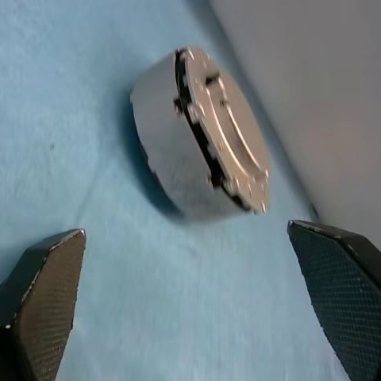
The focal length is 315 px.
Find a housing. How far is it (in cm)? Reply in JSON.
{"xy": [171, 151], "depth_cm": 13.5}
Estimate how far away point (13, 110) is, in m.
0.10
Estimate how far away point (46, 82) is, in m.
0.12
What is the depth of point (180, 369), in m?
0.14
